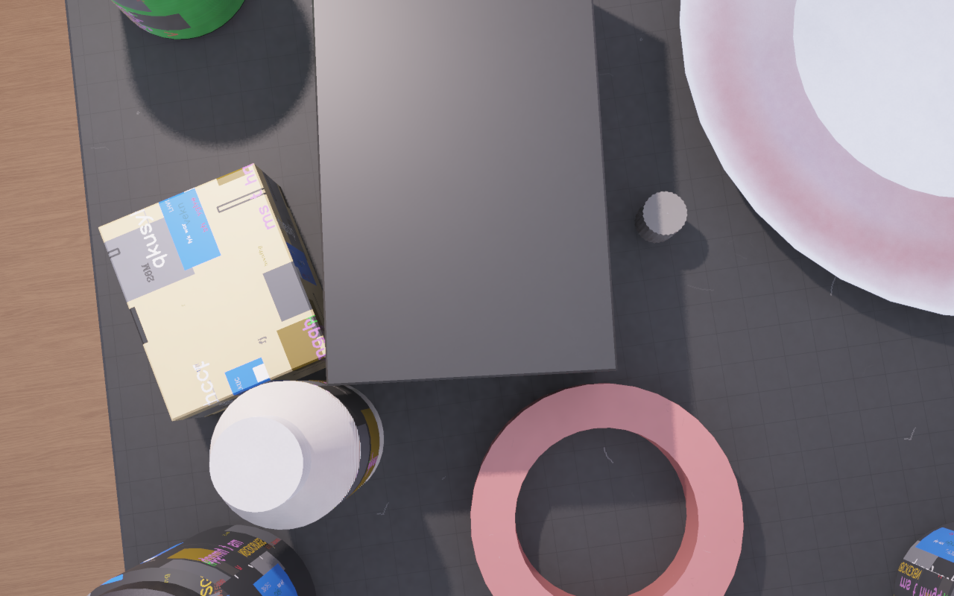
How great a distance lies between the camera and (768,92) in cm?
40.7

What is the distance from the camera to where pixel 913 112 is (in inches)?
16.18

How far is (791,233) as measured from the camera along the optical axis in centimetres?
38.9

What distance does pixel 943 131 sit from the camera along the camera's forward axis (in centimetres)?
41.0

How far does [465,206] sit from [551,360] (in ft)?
0.213

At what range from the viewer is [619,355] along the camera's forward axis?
408 mm

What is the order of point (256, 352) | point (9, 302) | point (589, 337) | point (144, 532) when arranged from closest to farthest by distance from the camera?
point (589, 337) → point (256, 352) → point (144, 532) → point (9, 302)

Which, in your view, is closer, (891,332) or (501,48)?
(501,48)

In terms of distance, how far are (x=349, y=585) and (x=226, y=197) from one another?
0.579 ft

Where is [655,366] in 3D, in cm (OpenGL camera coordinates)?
(8.0, -3.1, -40.7)

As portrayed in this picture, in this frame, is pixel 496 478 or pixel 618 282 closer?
pixel 496 478

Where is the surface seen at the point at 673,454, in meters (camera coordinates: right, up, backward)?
(0.082, -0.065, -0.380)

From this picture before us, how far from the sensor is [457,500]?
0.404 meters

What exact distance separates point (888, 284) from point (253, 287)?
0.265 metres

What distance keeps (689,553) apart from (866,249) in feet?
0.495

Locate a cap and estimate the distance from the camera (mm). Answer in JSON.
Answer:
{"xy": [660, 217], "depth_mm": 390}

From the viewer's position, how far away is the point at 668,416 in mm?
382

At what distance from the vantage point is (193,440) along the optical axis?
0.409 meters
